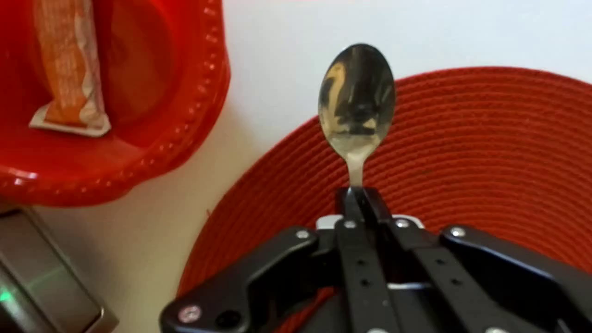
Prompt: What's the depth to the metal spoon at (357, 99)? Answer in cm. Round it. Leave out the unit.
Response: 16

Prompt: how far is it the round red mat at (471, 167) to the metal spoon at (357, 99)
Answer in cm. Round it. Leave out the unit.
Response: 9

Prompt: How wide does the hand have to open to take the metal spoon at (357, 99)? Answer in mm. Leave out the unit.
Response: 35

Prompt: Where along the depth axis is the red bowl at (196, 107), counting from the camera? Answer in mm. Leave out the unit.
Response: 144

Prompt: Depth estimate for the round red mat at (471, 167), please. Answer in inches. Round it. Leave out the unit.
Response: 8

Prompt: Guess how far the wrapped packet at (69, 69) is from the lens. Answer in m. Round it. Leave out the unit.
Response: 0.17

